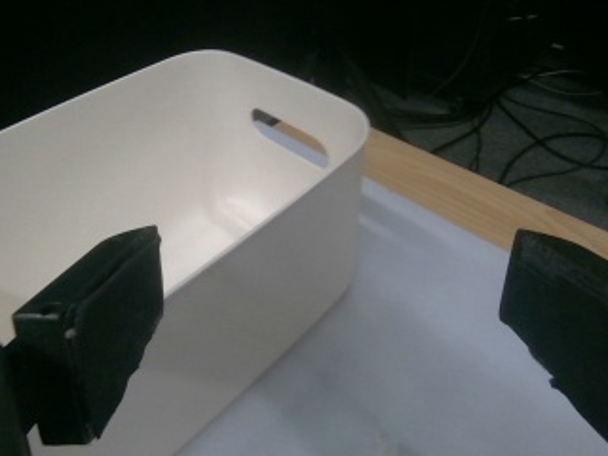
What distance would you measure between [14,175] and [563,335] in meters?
0.31

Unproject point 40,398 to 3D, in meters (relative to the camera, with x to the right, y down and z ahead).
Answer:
(-0.039, 0.025, 0.060)

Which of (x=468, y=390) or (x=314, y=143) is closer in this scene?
(x=468, y=390)

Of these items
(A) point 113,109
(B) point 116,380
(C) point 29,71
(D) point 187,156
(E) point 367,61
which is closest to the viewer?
(B) point 116,380

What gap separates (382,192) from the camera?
406mm

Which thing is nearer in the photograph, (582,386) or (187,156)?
(582,386)

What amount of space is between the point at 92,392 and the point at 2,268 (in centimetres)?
28.9

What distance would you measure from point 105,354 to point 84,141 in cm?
26.9

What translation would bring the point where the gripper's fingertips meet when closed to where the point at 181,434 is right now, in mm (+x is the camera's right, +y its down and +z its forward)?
(-76, 114, 124)

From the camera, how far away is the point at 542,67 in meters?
1.77

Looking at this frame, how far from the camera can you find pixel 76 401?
0.198 feet

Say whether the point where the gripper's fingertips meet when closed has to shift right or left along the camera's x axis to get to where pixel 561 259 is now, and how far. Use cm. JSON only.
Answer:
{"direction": "right", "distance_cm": 4.2}

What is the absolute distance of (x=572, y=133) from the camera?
1.47 meters

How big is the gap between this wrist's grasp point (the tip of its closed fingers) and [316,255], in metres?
0.13

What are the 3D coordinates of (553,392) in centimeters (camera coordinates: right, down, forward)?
(15.9, 10.5, 26.7)

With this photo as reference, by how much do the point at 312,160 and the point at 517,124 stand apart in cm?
136.6

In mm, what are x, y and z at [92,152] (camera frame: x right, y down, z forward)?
(-156, -55, 297)

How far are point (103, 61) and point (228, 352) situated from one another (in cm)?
114.3

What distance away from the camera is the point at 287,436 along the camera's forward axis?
259mm

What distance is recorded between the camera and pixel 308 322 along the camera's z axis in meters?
0.29

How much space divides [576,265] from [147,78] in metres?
0.30

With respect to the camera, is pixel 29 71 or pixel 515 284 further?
pixel 29 71

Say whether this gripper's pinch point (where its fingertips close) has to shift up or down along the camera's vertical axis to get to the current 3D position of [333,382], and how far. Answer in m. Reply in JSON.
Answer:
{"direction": "down", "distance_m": 0.099}

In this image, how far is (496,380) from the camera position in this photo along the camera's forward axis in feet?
0.90

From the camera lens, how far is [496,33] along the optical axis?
4.296 feet

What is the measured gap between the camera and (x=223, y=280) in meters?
0.18

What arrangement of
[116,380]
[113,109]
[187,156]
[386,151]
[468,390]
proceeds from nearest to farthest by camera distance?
[116,380], [468,390], [113,109], [187,156], [386,151]
